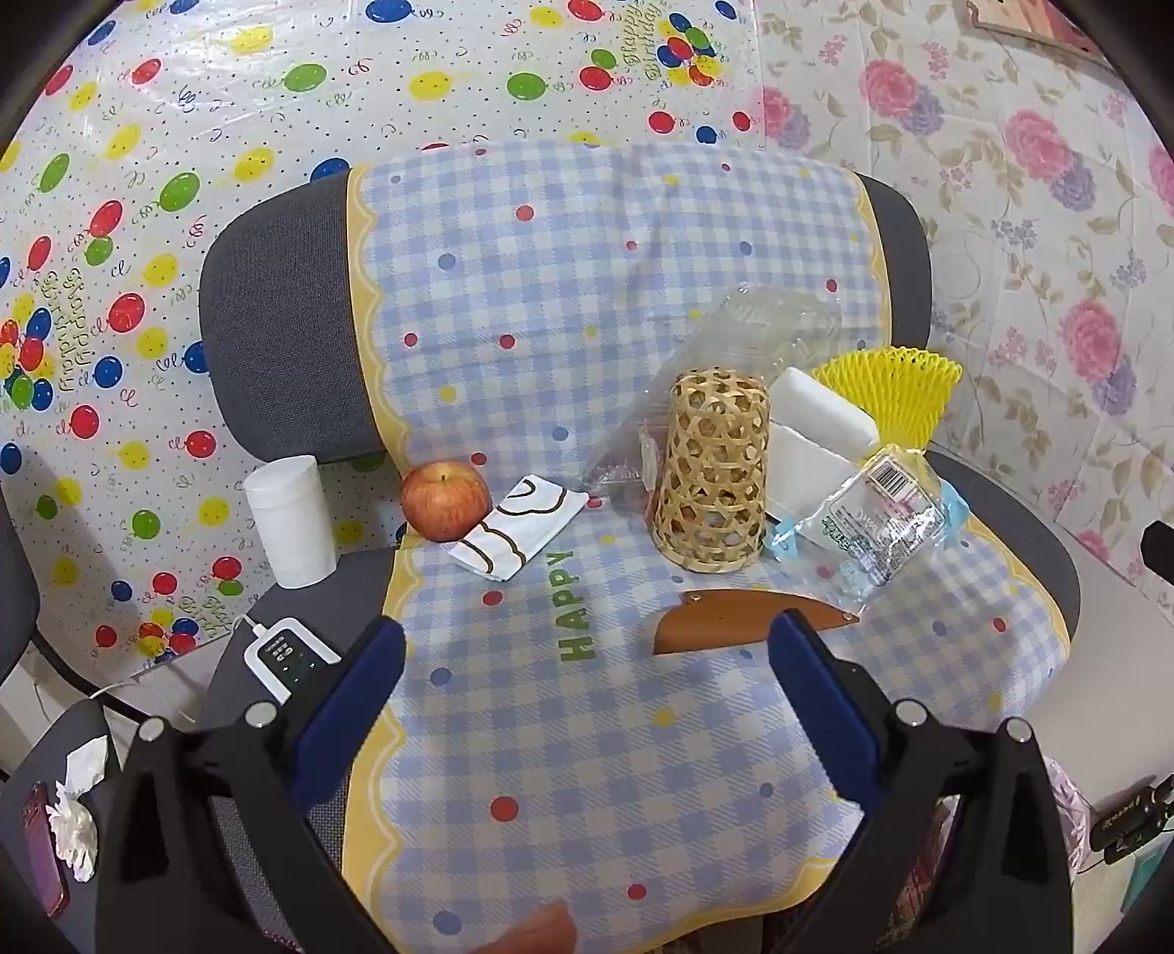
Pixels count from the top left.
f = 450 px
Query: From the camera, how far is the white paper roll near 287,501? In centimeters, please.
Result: 31.9
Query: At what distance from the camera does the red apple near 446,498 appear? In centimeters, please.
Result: 38.0
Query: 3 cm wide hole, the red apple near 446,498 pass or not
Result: No
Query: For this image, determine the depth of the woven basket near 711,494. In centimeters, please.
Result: 29.6
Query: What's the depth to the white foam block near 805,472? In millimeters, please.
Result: 331
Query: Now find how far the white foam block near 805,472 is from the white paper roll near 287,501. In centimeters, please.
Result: 42.5
